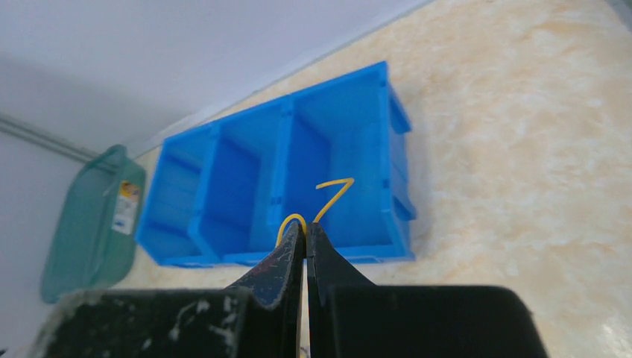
**Question:** please estimate depth for the point at (599, 130)
Use cm. Digits only.
**Answer:** 35.6

**Question:** I need to know if the point at (46, 63) is closer than 100 cm to the camera.
**Answer:** yep

**Question:** What's the range from the camera to the point at (215, 42) (cm)? Digits only.
**Answer:** 65.0

**Question:** What's the camera depth reading for the point at (39, 263) (cm)? Digits only.
**Answer:** 75.5

**Question:** If you measured from the camera, would the point at (161, 30) or the point at (594, 54) be closer?
**Answer:** point at (594, 54)

